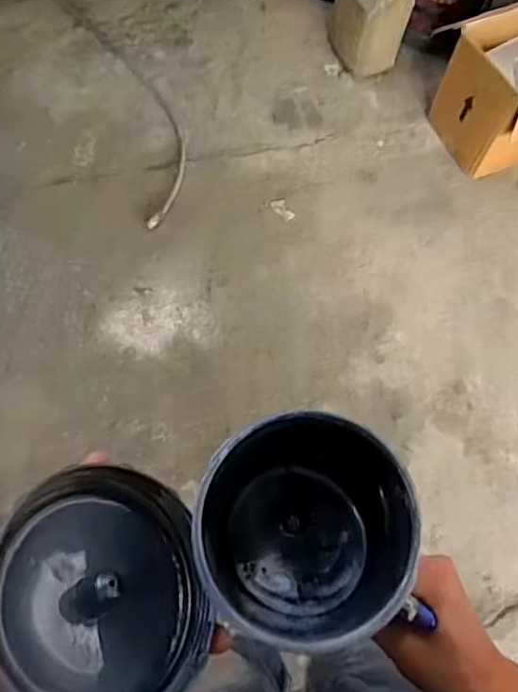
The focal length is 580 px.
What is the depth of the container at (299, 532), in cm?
29.3
